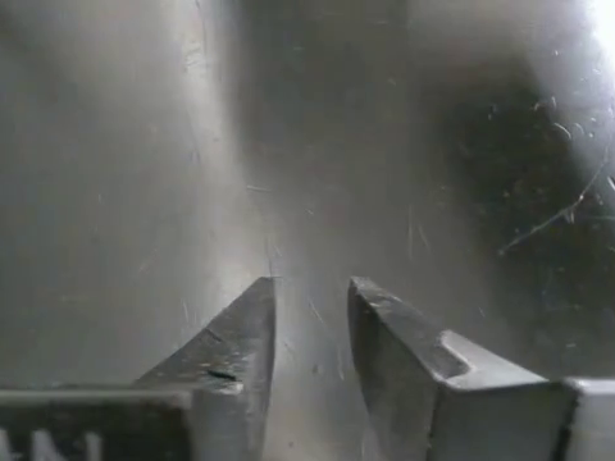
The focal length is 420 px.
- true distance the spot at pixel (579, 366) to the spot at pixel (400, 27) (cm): 27.1
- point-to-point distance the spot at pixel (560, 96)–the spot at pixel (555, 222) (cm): 9.8
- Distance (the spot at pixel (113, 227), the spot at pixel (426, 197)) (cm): 22.3
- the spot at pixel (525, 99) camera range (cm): 30.9
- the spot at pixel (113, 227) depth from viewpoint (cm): 29.7
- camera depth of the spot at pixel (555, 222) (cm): 27.8
